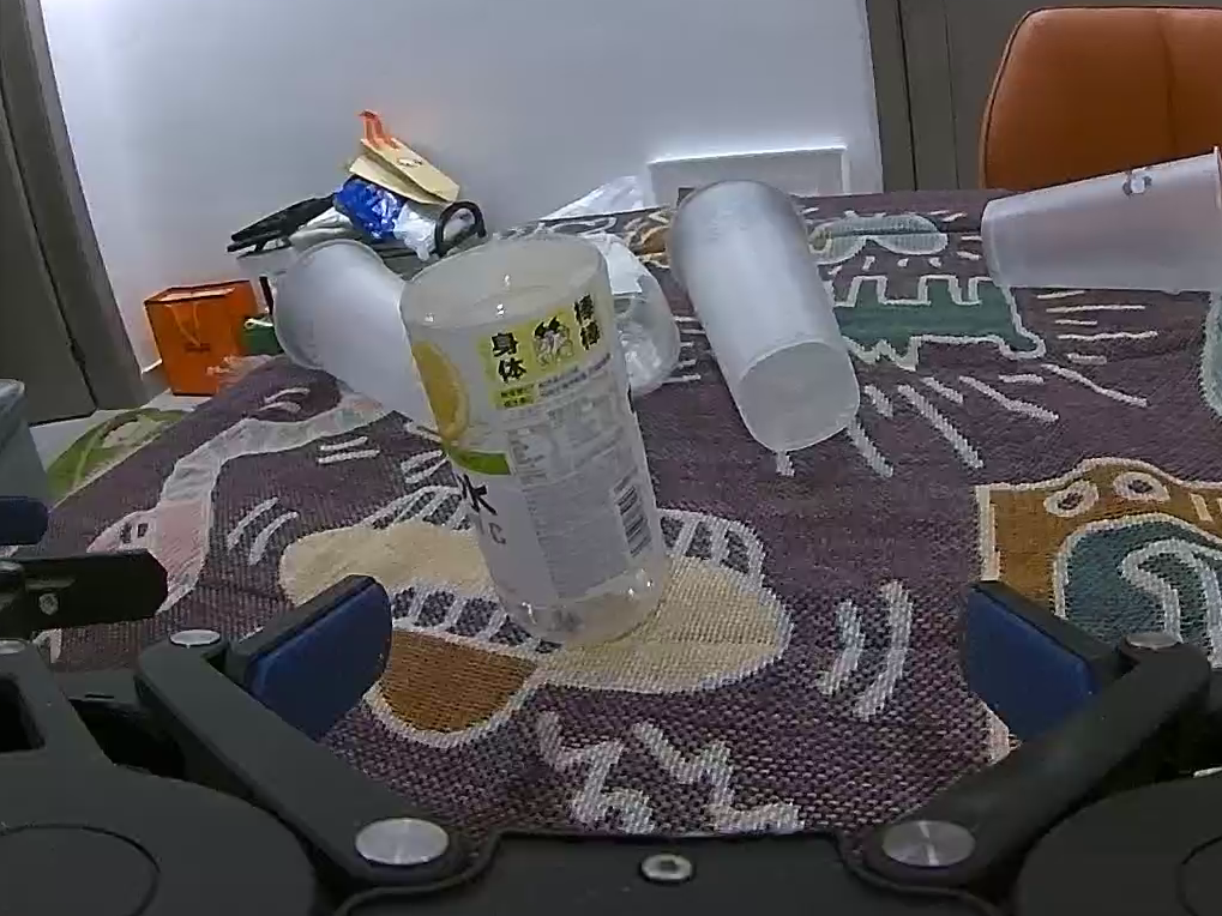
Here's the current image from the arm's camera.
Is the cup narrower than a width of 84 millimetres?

yes

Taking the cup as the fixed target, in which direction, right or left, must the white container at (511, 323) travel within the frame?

right

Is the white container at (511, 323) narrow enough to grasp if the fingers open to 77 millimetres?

yes

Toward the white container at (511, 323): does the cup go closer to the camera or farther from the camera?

closer

